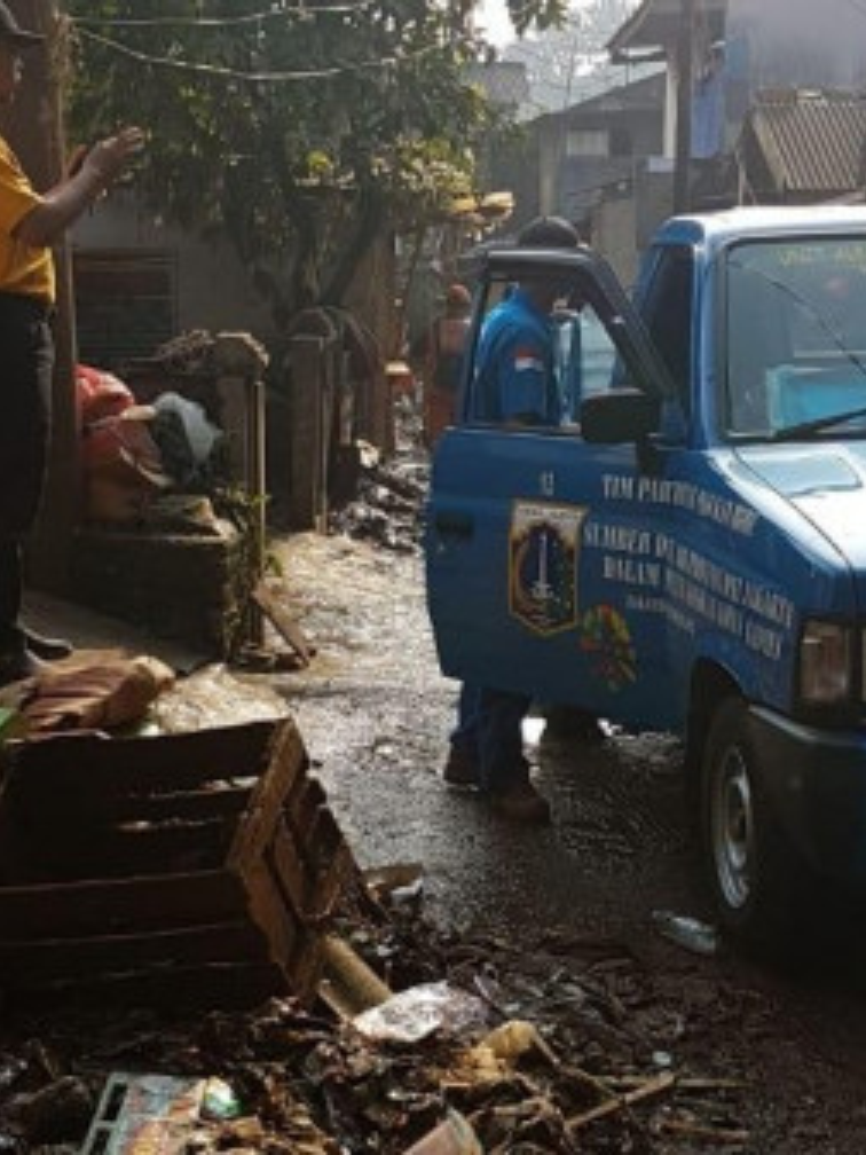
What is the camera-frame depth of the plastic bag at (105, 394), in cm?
734.0
